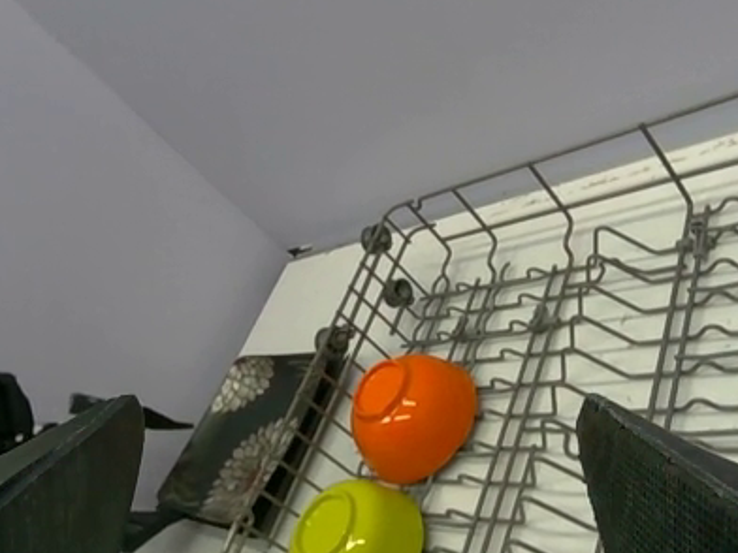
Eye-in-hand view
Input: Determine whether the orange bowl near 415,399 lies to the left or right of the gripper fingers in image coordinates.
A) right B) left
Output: A
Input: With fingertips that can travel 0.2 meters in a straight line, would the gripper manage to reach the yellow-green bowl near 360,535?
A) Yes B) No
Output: B
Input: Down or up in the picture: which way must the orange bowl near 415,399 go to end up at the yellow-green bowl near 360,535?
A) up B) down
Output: B
